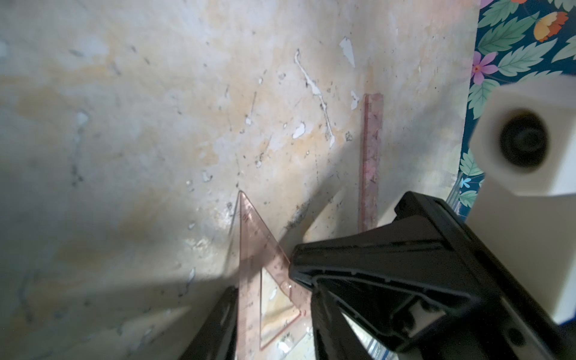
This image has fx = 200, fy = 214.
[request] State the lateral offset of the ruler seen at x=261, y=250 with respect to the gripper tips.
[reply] Left: 0.009 m
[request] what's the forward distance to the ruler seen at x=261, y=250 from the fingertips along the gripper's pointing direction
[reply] About 0.015 m
